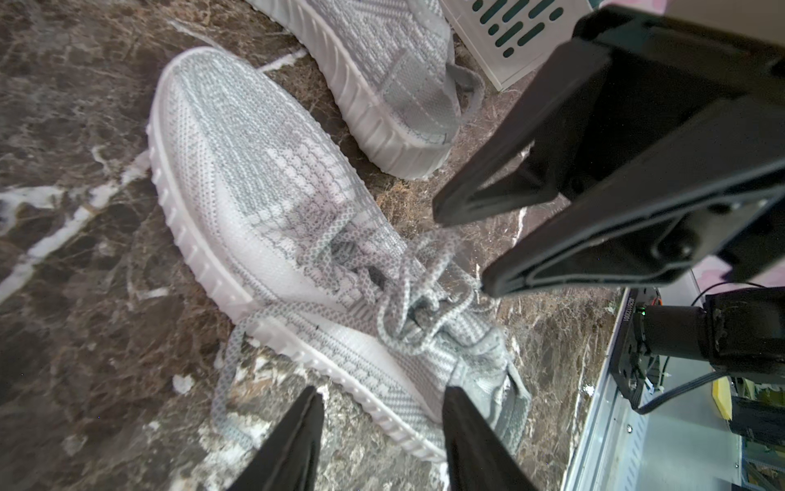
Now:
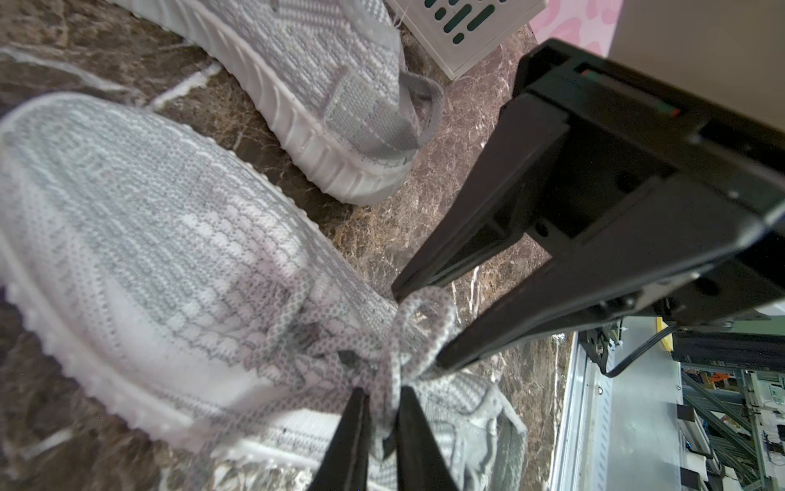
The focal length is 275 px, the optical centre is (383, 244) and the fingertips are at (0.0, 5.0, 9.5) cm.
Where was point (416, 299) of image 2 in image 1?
[427, 237]
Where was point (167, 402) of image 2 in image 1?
[238, 278]
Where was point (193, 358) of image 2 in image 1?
[262, 244]
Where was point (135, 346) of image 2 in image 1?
[227, 224]
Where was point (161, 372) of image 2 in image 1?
[240, 249]
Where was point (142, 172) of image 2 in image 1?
[247, 111]
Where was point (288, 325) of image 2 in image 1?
[333, 239]
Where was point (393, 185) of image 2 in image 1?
[431, 163]
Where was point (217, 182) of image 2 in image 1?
[296, 126]
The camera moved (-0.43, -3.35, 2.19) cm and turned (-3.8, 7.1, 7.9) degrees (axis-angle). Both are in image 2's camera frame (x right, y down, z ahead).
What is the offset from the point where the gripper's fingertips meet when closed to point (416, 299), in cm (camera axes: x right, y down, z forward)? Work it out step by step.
In image 1: (427, 237)
Lens distortion: small
With the camera's turn undone = (427, 237) rotated by (3.8, -7.1, -7.9) degrees = (390, 215)
Parallax in y = 215 - 299 = -84 px
Pixels from centre = 215 - 244 = -29 px
Depth = (focal length * move down - pixels from centre * move ahead) / parallax = (275 * (-3.35) - (-29) * 2.19) / (-84) = (-921.25 - (-63.51)) / (-84) = -857.74 / (-84) = 10.2 cm
Right of the camera = (x - centre x) * depth / focal length = (416 - 383) * 10.2 / 275 = 1.2 cm
Down from the camera = (y - centre y) * depth / focal length = (299 - 244) * 10.2 / 275 = 2.0 cm
From the fingertips = (right, down, depth) - fingertips = (1.2, 2.0, 10.2) - (0.0, 5.0, 9.5) = (1.2, -3.0, 0.7) cm
Between the fingers? no
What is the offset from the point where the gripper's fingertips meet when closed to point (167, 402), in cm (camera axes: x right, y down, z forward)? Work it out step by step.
In image 1: (238, 278)
Lens distortion: small
With the camera's turn undone = (238, 278) rotated by (3.8, -7.1, -7.9) degrees = (198, 285)
Parallax in y = 285 - 402 = -117 px
Pixels from centre = 285 - 244 = 41 px
Depth = (focal length * move down - pixels from centre * move ahead) / parallax = (275 * (-3.35) - 41 * 2.19) / (-117) = (-921.25 - 89.79) / (-117) = -1011.04 / (-117) = 8.6 cm
Right of the camera: about -6.8 cm
Down from the camera: about 4.7 cm
From the fingertips = (right, down, depth) - fingertips = (-6.8, 4.7, 8.6) - (0.0, 5.0, 9.5) = (-6.8, -0.3, -0.9) cm
Between the fingers? no
